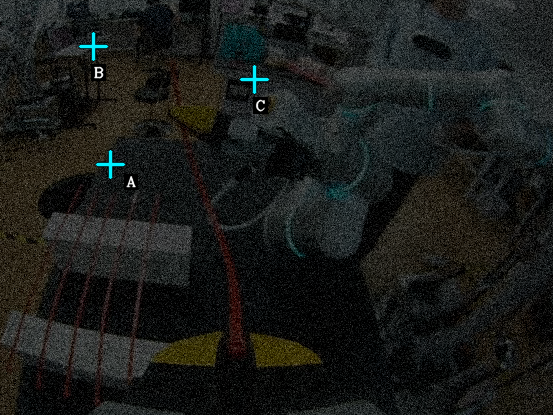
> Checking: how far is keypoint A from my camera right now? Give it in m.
0.71
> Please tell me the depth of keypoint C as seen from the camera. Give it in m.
1.68
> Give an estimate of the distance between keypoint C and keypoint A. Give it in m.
1.24
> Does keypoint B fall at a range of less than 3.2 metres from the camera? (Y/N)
Y.
